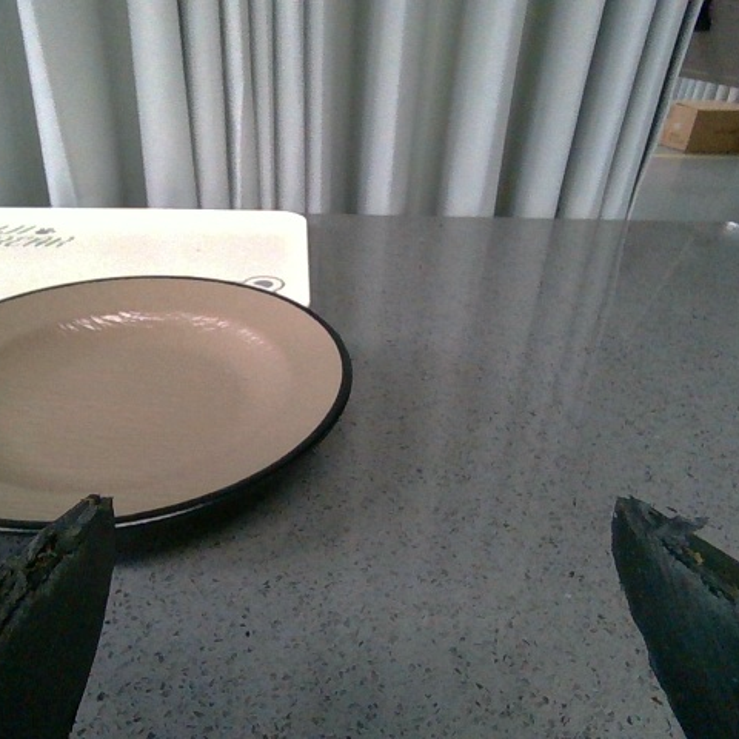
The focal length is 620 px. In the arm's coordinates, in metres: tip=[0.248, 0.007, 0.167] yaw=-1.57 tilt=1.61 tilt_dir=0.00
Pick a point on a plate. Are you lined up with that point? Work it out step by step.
Plate: pixel (99, 393)
Spot straight below the gripper: below the picture
Gap right in the picture ~ -0.120 m
Gap up in the picture ~ 0.213 m
Picture right, in the arm's axes = (cos(yaw), sin(yaw)) = (cos(-1.57), sin(-1.57)) = (0.001, -1.000)
Picture up, in the arm's axes = (-sin(yaw), cos(yaw)) = (1.000, 0.001)
Move = gap right * picture right + gap up * picture up = -0.120 * (0.001, -1.000) + 0.213 * (1.000, 0.001) = (0.213, 0.120) m
Goal = tip + move = (0.248, 0.007) + (0.213, 0.120) = (0.461, 0.127) m
Distance to move = sqrt(0.213**2 + 0.120**2) = 0.244 m
Lined up (within 0.02 m)? 0.244 >= 0.02, so no
